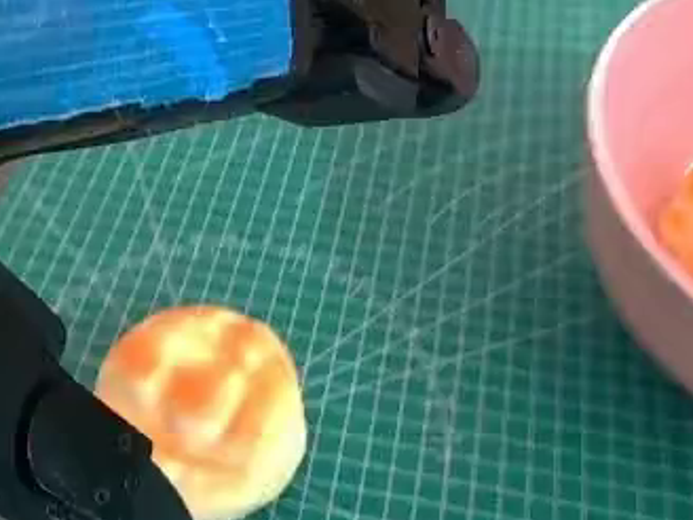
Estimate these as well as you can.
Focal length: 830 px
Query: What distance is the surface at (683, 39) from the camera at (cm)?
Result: 32.6 cm.
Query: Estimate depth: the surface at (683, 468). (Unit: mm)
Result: 306 mm.
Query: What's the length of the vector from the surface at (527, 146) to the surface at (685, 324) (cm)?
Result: 16.3 cm.
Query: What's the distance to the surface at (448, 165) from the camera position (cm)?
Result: 38.5 cm.
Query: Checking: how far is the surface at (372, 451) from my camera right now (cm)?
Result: 30.5 cm.
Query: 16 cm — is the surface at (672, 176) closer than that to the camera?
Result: No.
